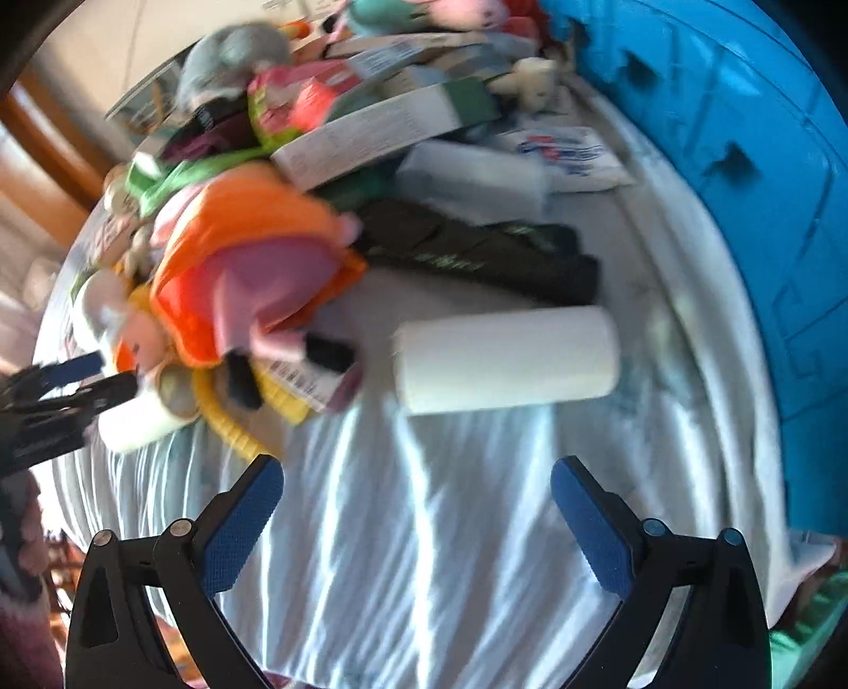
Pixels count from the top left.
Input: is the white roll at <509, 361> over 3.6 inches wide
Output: no
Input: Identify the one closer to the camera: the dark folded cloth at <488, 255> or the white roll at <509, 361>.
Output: white roll
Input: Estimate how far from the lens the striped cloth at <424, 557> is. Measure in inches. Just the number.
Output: 5.6
